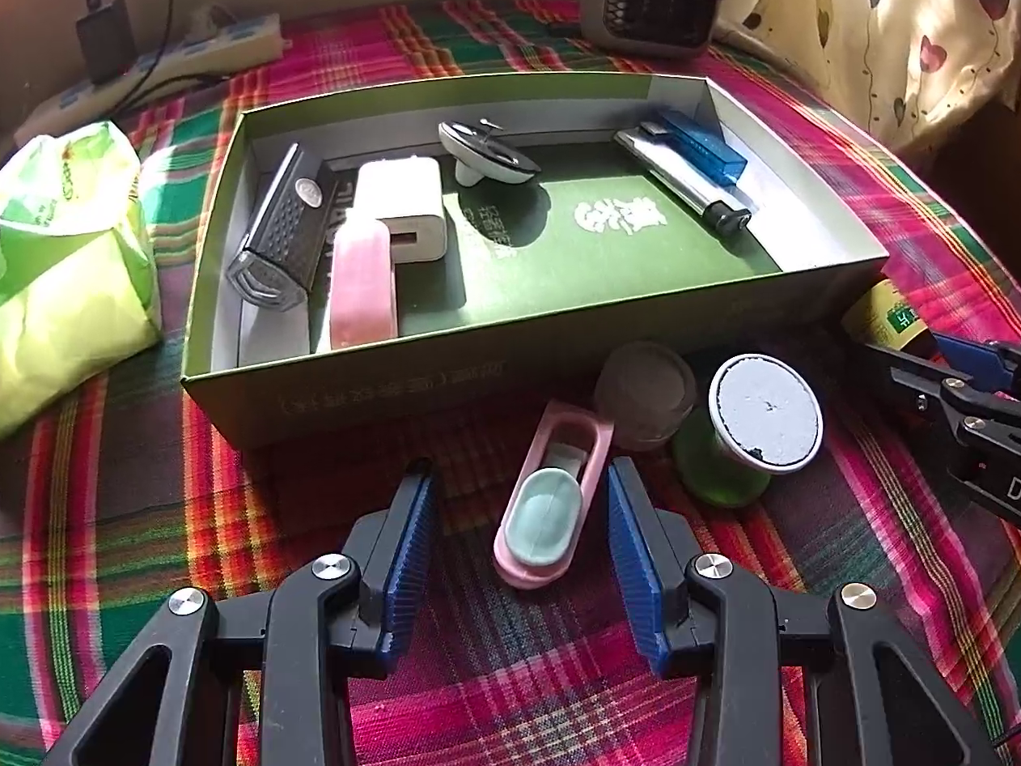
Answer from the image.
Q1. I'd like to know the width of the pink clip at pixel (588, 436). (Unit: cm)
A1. About 1.9 cm, judging by the image.

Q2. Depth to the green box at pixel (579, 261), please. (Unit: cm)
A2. It's roughly 18.2 cm from the lens.

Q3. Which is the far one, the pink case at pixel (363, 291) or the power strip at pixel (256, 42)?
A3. The power strip.

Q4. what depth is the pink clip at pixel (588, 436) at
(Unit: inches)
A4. It's 5.1 in away.

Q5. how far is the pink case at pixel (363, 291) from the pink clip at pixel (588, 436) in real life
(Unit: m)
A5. ~0.073 m

